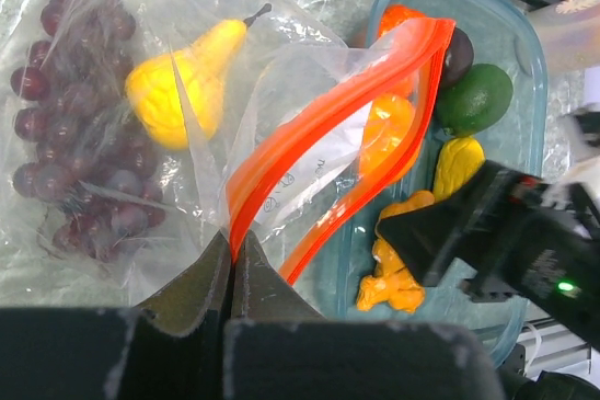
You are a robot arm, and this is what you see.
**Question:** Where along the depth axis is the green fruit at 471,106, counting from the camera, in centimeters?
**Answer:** 42.4

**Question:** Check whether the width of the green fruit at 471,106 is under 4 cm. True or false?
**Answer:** False

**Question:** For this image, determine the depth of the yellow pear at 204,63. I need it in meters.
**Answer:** 0.256

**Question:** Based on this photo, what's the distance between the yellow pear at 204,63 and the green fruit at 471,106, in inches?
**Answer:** 11.7

